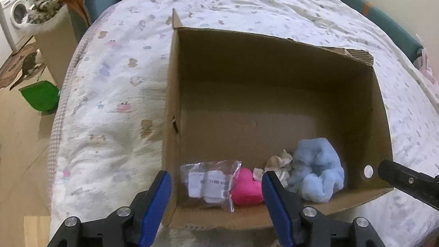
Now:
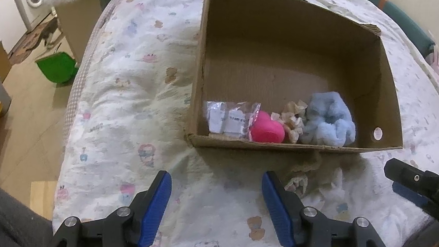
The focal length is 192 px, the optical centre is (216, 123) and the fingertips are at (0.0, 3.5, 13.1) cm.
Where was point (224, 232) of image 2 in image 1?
out of view
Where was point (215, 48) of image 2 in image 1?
[192, 95]
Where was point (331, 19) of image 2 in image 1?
[319, 56]
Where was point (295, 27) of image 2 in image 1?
[278, 67]
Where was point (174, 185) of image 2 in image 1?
out of view
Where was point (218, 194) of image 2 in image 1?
out of view
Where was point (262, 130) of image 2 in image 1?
[243, 193]
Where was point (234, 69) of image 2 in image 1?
[212, 119]
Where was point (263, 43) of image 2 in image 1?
[243, 84]
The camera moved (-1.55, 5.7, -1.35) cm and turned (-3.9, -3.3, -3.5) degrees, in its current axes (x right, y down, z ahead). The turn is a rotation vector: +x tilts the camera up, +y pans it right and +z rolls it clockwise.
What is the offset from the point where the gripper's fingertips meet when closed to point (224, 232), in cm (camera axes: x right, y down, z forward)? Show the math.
Match in image 1: out of view, so can't triangulate
Depth ~ 17.9 cm
Right of the camera ~ 0.8 cm
Down from the camera ~ 11.5 cm
Offset = (right, down, depth) - fingertips = (0.8, 11.5, 17.9) - (0.0, 3.5, 13.1) = (0.8, 8.0, 4.8) cm
Between the fingers? no
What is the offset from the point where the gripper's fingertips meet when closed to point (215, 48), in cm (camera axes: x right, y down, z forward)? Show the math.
Match in image 1: (192, 95)
Lens distortion: too large to triangulate
Depth ~ 27.6 cm
Right of the camera ~ -0.2 cm
Down from the camera ~ -11.6 cm
Offset = (right, down, depth) - fingertips = (-0.2, -11.6, 27.6) - (0.0, 3.5, 13.1) = (-0.2, -15.1, 14.5) cm
Between the fingers? no
